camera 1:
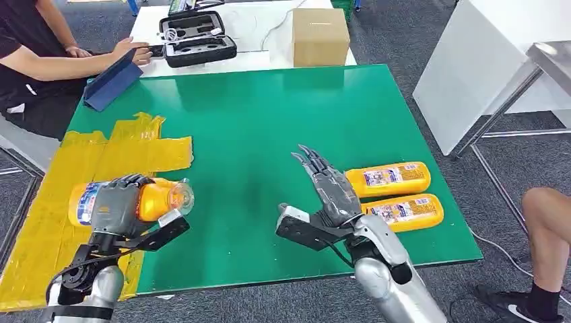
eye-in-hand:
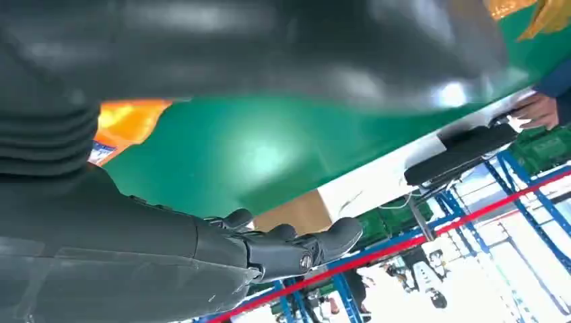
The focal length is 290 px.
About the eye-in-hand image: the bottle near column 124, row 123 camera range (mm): 318
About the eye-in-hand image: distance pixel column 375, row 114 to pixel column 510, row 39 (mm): 261
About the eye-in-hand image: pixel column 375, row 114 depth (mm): 575
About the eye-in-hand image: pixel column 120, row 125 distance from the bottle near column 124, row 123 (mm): 4
